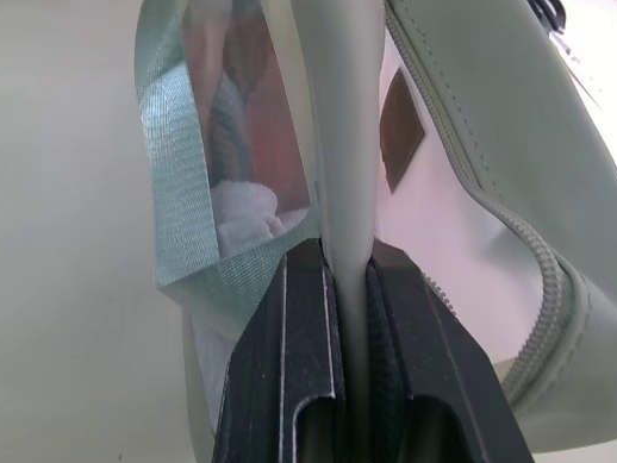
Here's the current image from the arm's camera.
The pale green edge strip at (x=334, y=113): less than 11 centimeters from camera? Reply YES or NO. YES
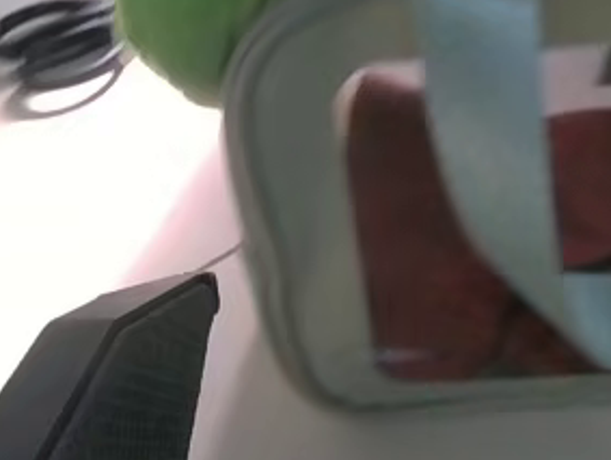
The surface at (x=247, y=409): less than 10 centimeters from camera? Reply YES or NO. NO
